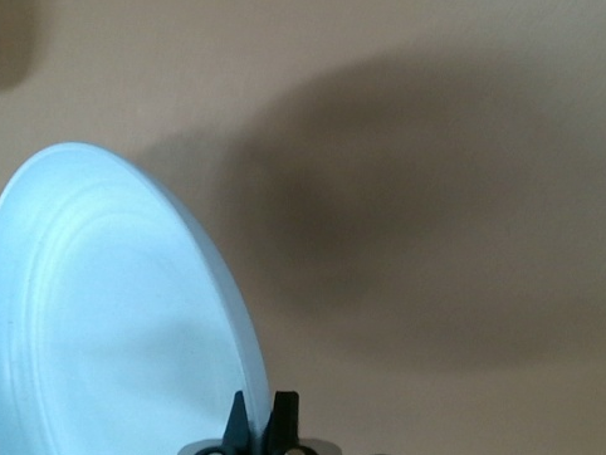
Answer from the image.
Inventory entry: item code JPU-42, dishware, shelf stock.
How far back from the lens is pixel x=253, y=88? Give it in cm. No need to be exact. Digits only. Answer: 29
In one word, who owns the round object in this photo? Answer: Unknown
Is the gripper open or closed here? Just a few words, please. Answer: Closed on the object's edge
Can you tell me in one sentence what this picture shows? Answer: A pale blue, round, plate-like object is held at its edge by black gripper fingers, in front of a plain beige surface with soft shadows on it.
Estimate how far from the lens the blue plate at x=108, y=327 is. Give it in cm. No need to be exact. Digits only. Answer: 23
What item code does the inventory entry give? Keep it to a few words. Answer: JPU-42
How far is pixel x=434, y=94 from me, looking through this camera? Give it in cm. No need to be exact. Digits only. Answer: 26
